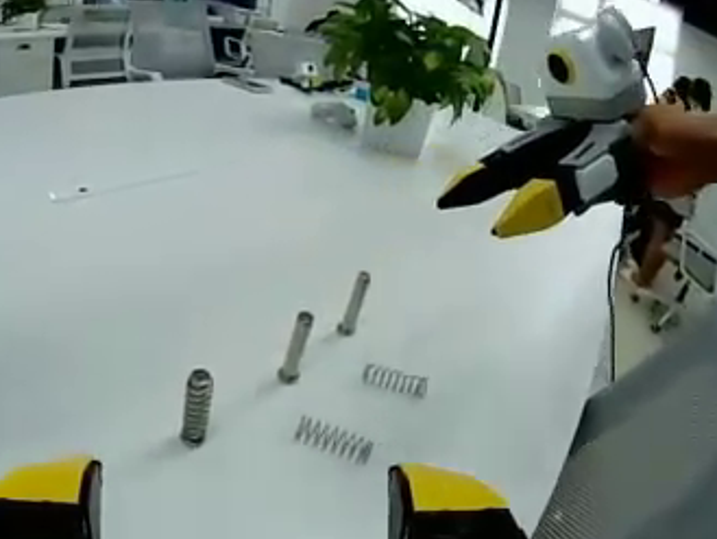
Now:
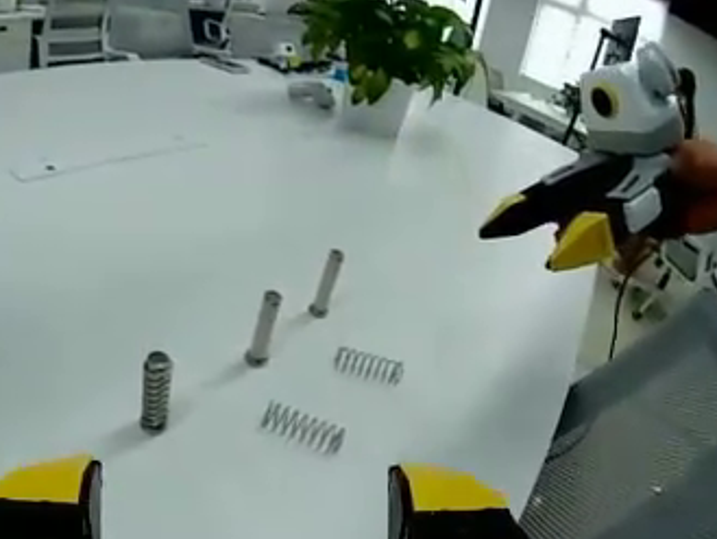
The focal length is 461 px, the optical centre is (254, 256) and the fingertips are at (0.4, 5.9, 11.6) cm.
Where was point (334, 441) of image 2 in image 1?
[363, 453]
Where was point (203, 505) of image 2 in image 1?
[238, 513]
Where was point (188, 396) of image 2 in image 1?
[225, 411]
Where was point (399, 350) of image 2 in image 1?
[424, 366]
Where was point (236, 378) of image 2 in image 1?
[270, 394]
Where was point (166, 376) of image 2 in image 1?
[208, 392]
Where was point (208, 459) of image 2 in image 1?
[241, 471]
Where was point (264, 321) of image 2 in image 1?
[297, 340]
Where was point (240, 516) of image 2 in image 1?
[273, 523]
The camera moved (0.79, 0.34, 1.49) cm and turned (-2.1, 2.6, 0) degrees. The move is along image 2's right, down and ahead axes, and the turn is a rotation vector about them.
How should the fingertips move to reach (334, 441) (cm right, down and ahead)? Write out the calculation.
Same point in image 1: (363, 453)
Lens distortion: too large to triangulate
Estimated depth ≈ 27.2 cm
Right of the camera ≈ 5.1 cm
Down from the camera ≈ 11.7 cm
From the fingertips = (right, down, depth) − fingertips = (5.1, 11.7, 27.2) − (0.4, 5.9, 11.6) = (4.7, 5.8, 15.6) cm
Between the fingers? no
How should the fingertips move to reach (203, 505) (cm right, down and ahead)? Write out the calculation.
Same point in image 1: (238, 513)
Lens distortion: too large to triangulate
Estimated depth ≈ 22.1 cm
Right of the camera ≈ -2.7 cm
Down from the camera ≈ 13.3 cm
From the fingertips = (right, down, depth) − fingertips = (-2.7, 13.3, 22.1) − (0.4, 5.9, 11.6) = (-3.1, 7.4, 10.5) cm
Between the fingers? no
